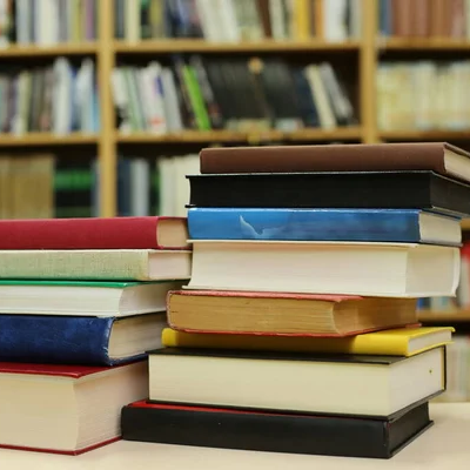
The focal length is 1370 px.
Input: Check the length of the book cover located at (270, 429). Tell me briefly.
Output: Maybe 0.256 metres.
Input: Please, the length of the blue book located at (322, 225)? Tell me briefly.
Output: Somewhere around 0.233 metres.
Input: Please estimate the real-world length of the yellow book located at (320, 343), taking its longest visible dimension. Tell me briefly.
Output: About 0.246 metres, I think.
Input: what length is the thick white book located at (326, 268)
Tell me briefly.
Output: It's 0.232 metres long.
